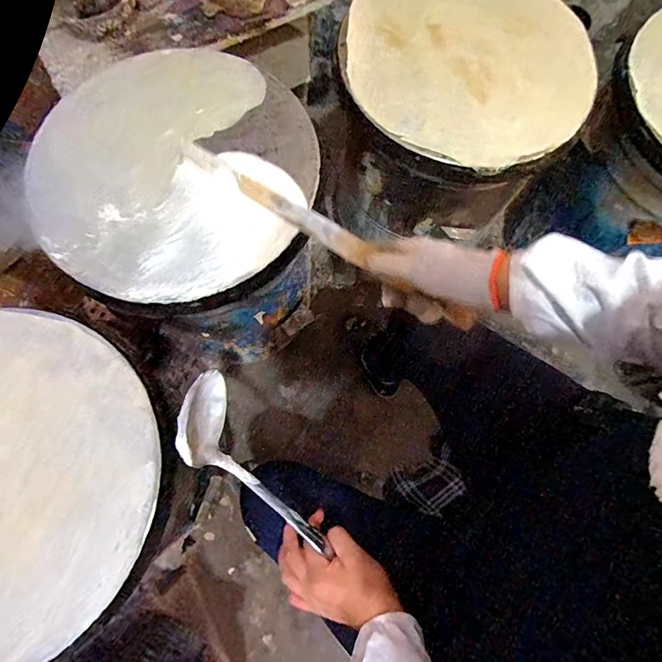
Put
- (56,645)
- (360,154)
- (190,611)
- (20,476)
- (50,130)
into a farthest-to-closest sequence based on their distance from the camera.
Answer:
(190,611)
(360,154)
(50,130)
(20,476)
(56,645)

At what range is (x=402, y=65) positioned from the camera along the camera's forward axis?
1.974 ft

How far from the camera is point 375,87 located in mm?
585

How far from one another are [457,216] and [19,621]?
79.1cm

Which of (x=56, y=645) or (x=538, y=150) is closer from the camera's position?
(x=56, y=645)

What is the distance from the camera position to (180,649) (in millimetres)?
725

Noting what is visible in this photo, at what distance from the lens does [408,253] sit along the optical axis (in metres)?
0.44

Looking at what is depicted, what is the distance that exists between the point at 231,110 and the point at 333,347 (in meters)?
0.70

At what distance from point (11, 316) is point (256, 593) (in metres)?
0.90

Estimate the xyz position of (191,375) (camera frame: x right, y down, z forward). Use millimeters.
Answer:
(-401, 128, 1171)

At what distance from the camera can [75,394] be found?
0.47 metres

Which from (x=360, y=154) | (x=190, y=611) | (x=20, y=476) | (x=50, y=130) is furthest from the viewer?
(x=190, y=611)

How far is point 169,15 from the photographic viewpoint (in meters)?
0.72

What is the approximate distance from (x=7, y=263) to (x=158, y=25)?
550mm

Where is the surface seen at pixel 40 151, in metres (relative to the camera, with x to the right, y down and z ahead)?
(-0.393, -0.242, 0.549)

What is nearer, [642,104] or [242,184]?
[242,184]

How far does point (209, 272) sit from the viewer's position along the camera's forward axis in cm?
51.5

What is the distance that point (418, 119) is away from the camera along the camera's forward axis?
576 millimetres

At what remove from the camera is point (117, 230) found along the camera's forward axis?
52.6 cm

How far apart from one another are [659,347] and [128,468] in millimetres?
535

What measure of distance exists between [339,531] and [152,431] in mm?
240

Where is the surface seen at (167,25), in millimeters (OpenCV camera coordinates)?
(-285, -534, 710)
